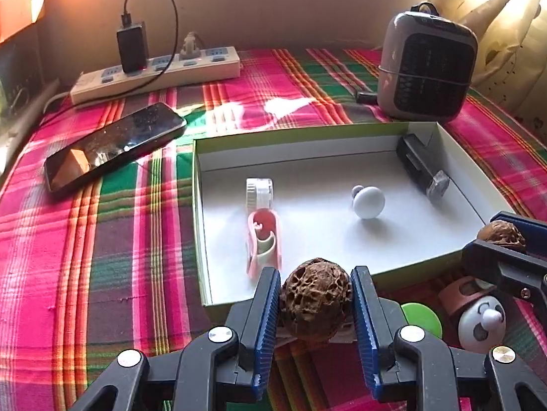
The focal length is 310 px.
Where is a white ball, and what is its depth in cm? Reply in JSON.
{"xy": [368, 202], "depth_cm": 22.7}
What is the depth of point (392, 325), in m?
0.08
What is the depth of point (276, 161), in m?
0.27
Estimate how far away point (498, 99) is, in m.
0.67
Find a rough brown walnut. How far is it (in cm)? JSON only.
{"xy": [316, 299], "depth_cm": 10.0}
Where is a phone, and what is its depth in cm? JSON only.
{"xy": [113, 145], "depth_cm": 25.6}
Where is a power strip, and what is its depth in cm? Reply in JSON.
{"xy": [186, 72], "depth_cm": 36.6}
